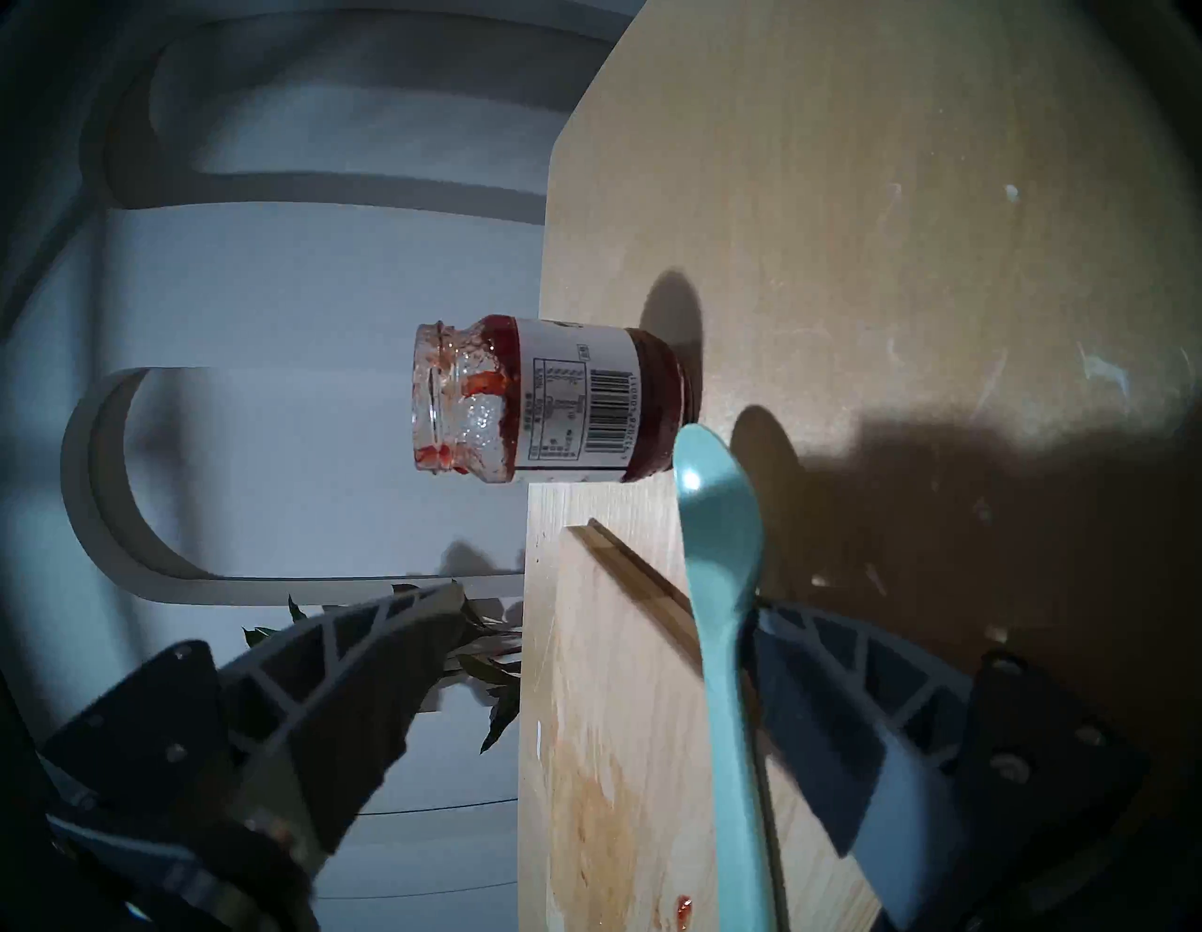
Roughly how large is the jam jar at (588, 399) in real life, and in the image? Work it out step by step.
Actual size ≈ 9.0 cm
Edge pixels: (412, 399), (695, 399)
Apparent size = 695 - 412 = 283 px
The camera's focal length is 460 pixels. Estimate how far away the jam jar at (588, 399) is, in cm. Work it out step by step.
Depth = focal length * actual size / apparent size = 460 * 9.0 / 283 = 14.6 cm
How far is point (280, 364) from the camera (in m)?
1.290
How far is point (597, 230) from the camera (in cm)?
25.3
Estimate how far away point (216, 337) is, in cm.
121.3
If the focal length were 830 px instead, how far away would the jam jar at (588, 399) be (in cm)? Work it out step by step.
Depth = focal length * actual size / apparent size = 830 * 9.0 / 283 = 26.4 cm
